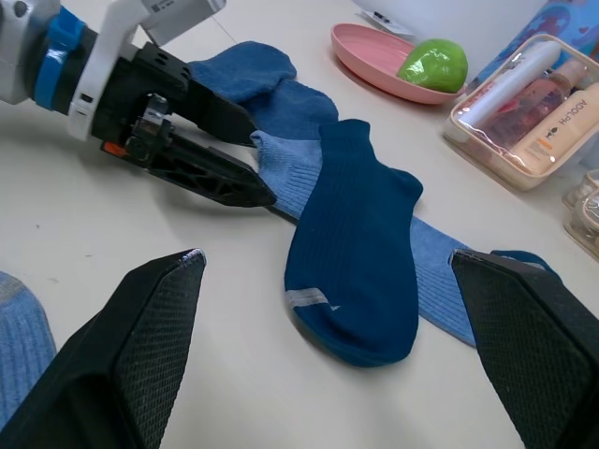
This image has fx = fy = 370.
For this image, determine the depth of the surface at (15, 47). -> About 16.6 cm from the camera.
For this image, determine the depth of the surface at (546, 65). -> About 38.2 cm from the camera.
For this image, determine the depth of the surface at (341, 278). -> About 19.7 cm from the camera.
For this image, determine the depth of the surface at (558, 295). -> About 6.7 cm from the camera.
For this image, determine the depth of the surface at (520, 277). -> About 7.2 cm from the camera.
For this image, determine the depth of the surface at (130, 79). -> About 18.5 cm from the camera.
